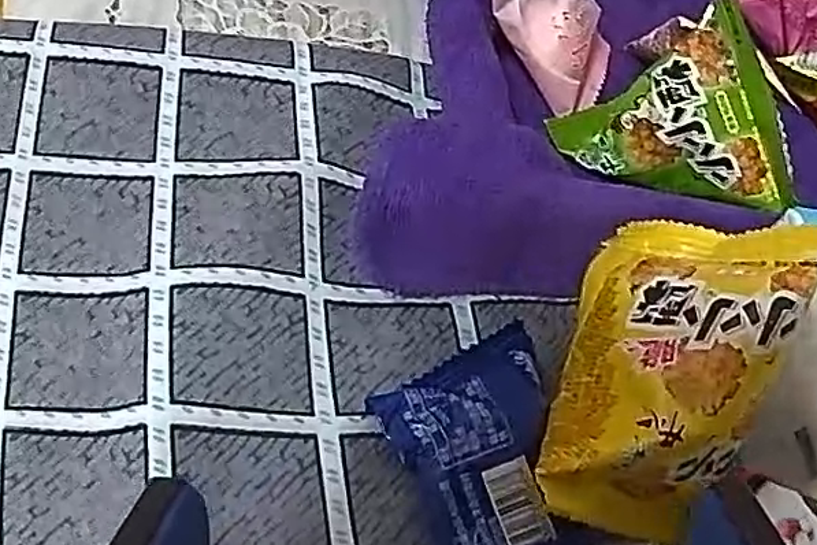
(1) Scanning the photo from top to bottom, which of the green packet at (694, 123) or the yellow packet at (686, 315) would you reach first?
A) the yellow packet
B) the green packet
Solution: B
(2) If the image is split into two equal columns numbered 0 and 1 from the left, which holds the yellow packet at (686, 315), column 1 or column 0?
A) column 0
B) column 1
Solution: B
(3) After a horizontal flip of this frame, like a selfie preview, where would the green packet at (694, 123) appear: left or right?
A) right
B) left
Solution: B
